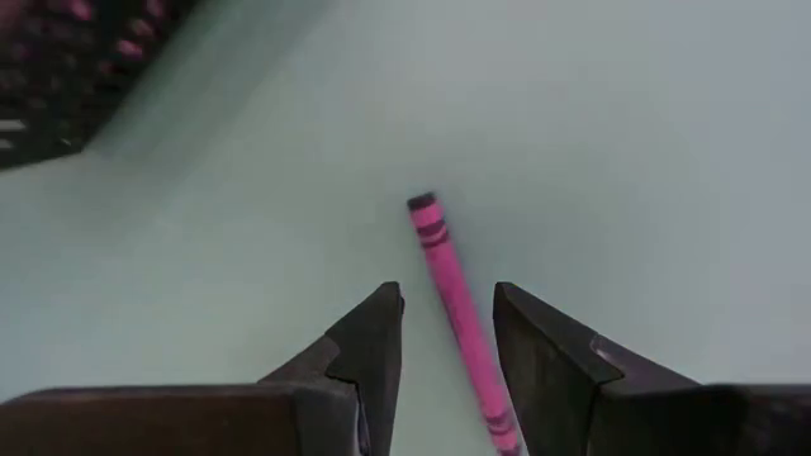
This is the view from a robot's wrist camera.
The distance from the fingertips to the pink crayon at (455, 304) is 7 millimetres.
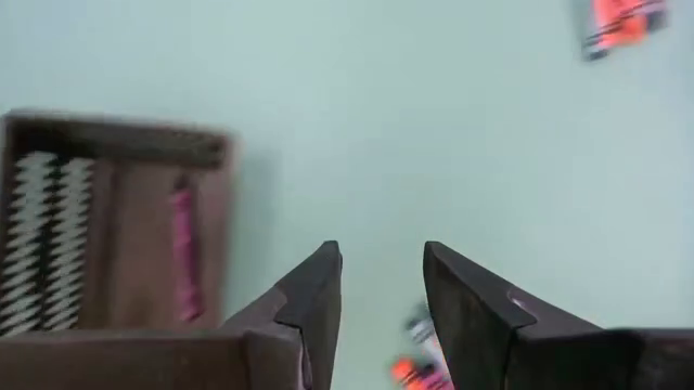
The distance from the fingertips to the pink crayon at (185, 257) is 181 millimetres.
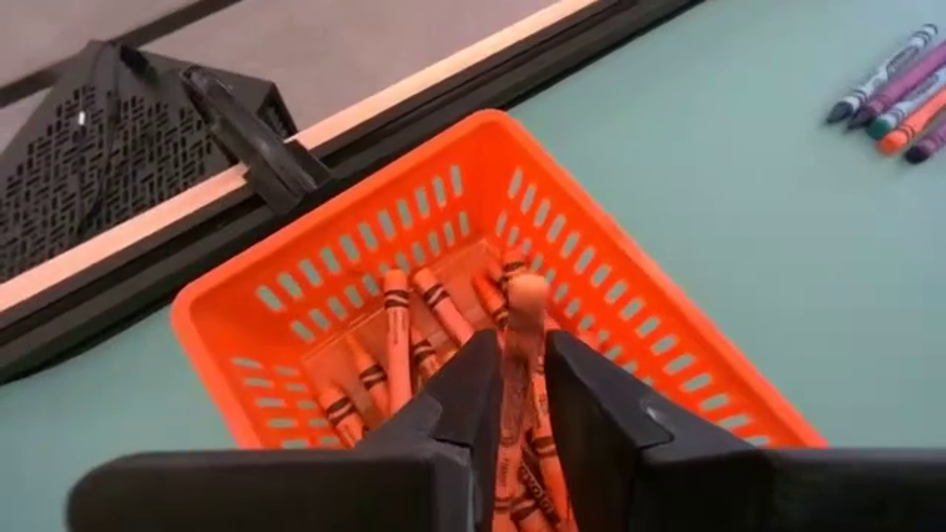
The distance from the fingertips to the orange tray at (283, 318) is 89 millimetres.
